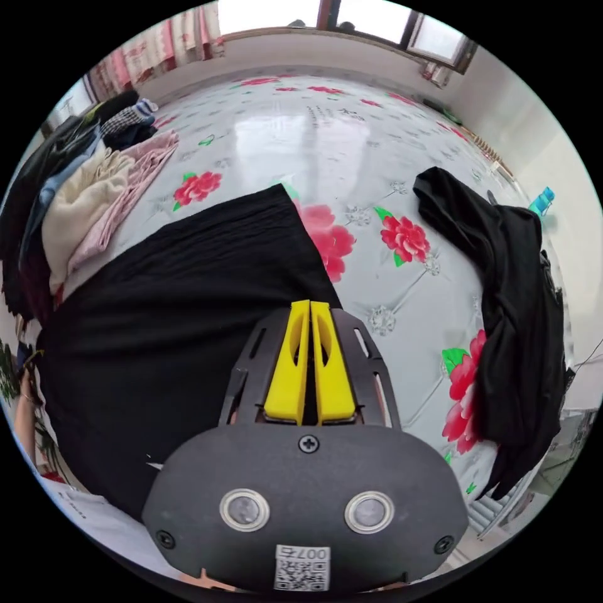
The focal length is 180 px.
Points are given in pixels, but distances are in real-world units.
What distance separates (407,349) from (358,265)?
0.119 m

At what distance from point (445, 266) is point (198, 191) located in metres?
0.409

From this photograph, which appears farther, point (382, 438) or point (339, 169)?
point (339, 169)

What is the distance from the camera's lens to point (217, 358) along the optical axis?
0.173m

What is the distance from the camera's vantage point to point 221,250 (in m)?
0.198

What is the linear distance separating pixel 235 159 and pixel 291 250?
0.754 ft

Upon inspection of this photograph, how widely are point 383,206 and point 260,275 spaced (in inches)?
8.30

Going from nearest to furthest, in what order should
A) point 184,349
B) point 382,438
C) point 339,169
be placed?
point 382,438, point 184,349, point 339,169

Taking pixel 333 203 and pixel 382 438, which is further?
pixel 333 203

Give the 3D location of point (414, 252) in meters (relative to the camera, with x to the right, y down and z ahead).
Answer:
(0.161, -0.076, 0.213)

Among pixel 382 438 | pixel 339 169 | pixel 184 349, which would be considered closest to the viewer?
pixel 382 438

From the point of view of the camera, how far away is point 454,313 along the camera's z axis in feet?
0.650

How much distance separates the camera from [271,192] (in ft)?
0.729

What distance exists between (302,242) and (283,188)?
0.101m

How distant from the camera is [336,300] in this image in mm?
193

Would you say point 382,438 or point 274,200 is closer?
point 382,438

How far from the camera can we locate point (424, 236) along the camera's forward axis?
22.1 centimetres

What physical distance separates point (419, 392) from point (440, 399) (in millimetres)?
45

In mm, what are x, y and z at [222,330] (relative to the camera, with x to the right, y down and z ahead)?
(-86, 26, 178)

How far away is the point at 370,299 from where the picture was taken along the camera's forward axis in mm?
196

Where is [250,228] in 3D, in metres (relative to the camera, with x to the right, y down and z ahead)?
(-0.065, -0.100, 0.208)

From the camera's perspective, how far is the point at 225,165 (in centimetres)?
23.5

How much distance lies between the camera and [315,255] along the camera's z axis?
204 millimetres
